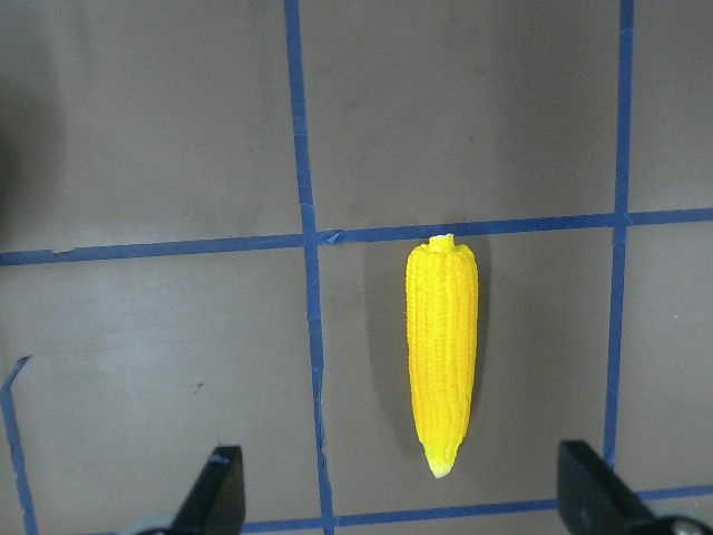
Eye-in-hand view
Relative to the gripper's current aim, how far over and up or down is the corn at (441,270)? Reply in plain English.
You'd go 4.2 cm right and 3.7 cm up.
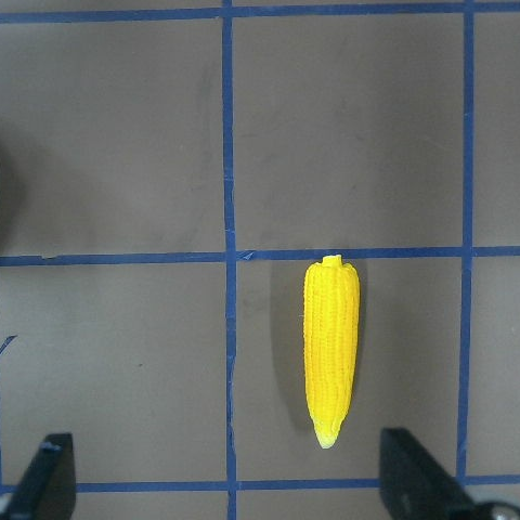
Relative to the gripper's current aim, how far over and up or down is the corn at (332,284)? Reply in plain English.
You'd go 11.8 cm right and 0.6 cm up.
